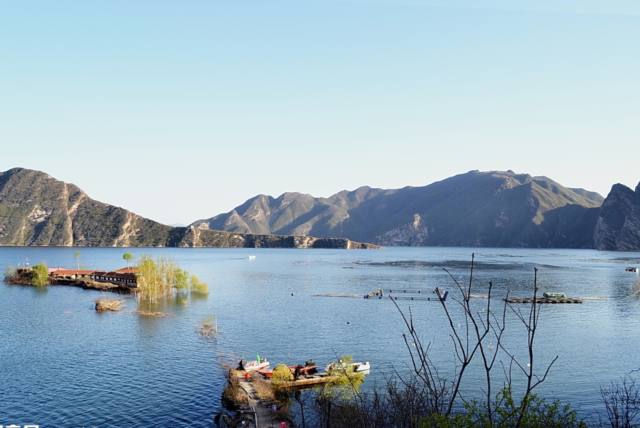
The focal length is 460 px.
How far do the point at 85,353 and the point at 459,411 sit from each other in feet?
188

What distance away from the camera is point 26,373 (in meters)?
62.2

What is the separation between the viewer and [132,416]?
159 feet

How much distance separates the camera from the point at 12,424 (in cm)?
4645

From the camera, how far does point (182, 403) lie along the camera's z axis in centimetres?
5219

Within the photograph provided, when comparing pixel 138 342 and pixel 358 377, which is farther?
pixel 138 342

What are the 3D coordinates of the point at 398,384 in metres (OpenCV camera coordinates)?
(10.01, 21.75, 57.74)

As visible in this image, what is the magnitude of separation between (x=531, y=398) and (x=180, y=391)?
41.9 meters

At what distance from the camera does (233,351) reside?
7401 centimetres

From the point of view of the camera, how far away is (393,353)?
72836 millimetres

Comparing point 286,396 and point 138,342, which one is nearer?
point 286,396

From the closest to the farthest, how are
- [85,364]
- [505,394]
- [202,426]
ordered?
1. [505,394]
2. [202,426]
3. [85,364]

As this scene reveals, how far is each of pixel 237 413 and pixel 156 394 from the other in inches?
481

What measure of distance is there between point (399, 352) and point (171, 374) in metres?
35.2

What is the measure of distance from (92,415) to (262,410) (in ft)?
59.2

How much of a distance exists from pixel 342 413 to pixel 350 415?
2.53 meters

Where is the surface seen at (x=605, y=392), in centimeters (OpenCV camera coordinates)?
(3414, 2145, 5452)

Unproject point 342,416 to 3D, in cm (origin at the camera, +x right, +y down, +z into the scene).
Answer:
(221, 1983, 4430)

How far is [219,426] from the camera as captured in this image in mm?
46407

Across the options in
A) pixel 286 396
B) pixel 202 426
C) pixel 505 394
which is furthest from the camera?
pixel 286 396

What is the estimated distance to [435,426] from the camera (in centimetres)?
3171

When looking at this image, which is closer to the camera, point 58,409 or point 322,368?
point 58,409

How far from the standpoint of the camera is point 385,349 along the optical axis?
75.6 meters
